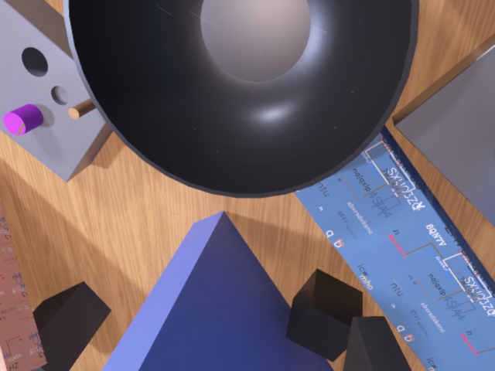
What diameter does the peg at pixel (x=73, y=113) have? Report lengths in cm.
0.7

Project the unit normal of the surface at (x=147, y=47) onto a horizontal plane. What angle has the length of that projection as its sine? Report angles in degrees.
49

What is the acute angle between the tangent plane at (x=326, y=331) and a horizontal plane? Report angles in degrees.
0

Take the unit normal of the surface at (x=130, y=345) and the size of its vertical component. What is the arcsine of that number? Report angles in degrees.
0

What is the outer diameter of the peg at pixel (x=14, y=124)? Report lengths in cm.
1.6

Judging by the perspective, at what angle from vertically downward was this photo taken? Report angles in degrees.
33

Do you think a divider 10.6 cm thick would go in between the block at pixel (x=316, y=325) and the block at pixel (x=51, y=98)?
yes

